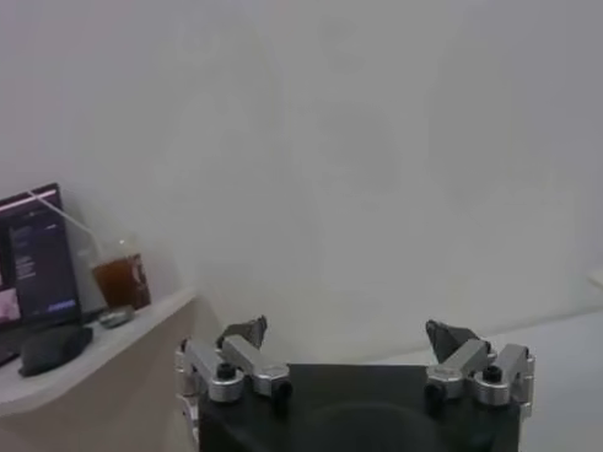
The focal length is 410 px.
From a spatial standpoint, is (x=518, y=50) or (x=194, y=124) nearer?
(x=518, y=50)

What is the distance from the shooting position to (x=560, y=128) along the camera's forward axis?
60.9 cm

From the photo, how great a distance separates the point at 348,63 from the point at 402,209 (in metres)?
0.257

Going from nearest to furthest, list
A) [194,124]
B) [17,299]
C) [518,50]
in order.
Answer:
[518,50] < [194,124] < [17,299]

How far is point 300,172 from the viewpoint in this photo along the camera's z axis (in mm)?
707

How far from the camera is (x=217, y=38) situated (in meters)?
0.706

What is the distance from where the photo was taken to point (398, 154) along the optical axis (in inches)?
26.29

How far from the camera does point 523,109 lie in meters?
0.618

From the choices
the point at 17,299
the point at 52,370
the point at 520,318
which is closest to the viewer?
the point at 52,370

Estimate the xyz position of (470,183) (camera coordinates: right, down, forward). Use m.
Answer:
(0.280, -0.070, 0.650)

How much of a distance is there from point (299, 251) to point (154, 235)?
0.279m

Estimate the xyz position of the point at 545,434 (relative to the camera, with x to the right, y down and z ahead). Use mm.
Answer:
(270, 230, 422)

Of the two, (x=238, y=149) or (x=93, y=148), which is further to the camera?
(x=93, y=148)

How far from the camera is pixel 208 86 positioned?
2.362ft

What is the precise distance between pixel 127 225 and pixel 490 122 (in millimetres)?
673

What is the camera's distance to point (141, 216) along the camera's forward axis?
781mm

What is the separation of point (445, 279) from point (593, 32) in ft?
1.450

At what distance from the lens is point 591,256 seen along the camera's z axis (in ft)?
2.048

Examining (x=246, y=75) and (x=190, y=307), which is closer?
(x=246, y=75)

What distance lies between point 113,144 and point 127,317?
1.084 ft

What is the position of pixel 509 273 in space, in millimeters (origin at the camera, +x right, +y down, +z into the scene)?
(350, 80, 656)

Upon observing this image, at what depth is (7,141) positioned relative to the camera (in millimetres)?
819

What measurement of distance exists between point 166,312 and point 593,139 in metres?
0.734
